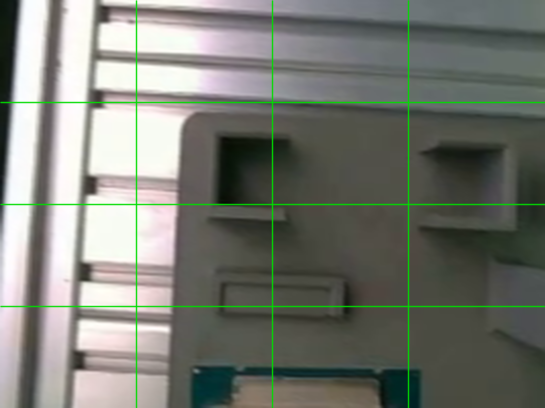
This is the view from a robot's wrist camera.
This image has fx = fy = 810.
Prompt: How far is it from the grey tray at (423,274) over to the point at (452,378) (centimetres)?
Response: 4.8 cm

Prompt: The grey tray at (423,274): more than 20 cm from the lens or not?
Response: yep

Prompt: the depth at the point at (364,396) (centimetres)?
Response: 16.1 cm

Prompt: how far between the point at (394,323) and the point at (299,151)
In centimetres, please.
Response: 8.8 cm

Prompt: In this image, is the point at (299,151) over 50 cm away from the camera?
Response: nope

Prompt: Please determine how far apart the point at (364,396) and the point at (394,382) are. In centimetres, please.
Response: 1.0 cm

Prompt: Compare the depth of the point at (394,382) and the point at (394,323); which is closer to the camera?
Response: the point at (394,382)

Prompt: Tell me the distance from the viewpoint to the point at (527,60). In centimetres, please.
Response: 37.7 cm

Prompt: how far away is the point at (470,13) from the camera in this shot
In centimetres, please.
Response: 37.6 cm

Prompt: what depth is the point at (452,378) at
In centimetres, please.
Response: 36.8 cm

